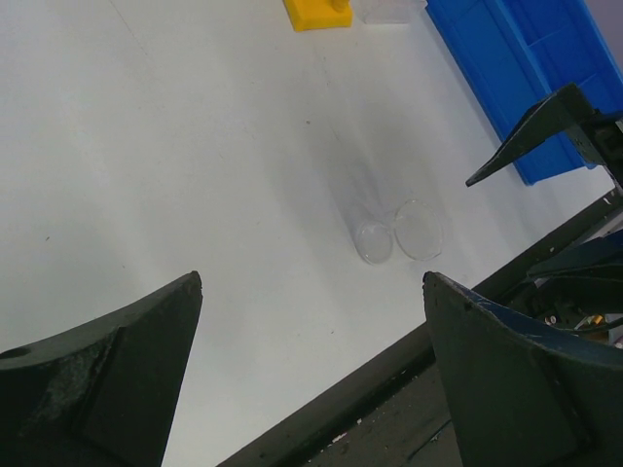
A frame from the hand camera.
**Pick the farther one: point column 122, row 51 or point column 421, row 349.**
I think point column 421, row 349.

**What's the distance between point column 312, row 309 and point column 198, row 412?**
0.129m

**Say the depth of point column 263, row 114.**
About 0.378m.

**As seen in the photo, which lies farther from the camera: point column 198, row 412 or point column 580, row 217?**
I think point column 580, row 217.

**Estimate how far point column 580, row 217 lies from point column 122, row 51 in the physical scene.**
Roughly 0.653m in a straight line.

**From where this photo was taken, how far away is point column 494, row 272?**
About 0.479m from the camera.

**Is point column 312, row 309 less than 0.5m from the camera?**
Yes.

